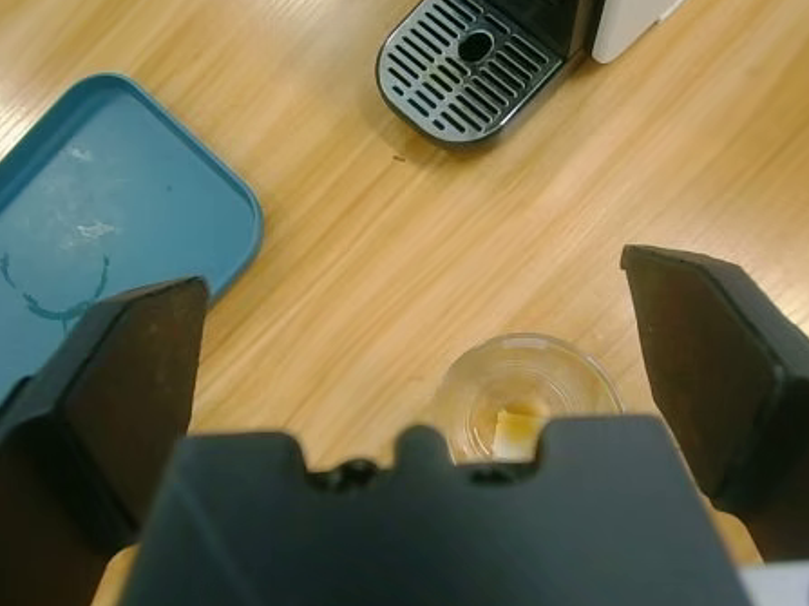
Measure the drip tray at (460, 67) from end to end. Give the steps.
Real size ≈ 7.4 cm
Endpoints: (416, 127), (502, 17)
Size in pixels = √((502 - 416)² + (127 - 17)²) = 140 px
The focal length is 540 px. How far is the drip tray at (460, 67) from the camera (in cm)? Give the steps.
Distance = focal length · real size / size in pixels = 540 · 7.4 / 140 = 28.5 cm
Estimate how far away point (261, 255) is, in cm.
31.2
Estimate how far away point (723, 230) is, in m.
0.275
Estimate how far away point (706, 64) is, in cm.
29.0
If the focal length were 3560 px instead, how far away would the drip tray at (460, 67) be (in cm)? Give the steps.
Distance = focal length · real size / size in pixels = 3560 · 7.4 / 140 = 188.2 cm
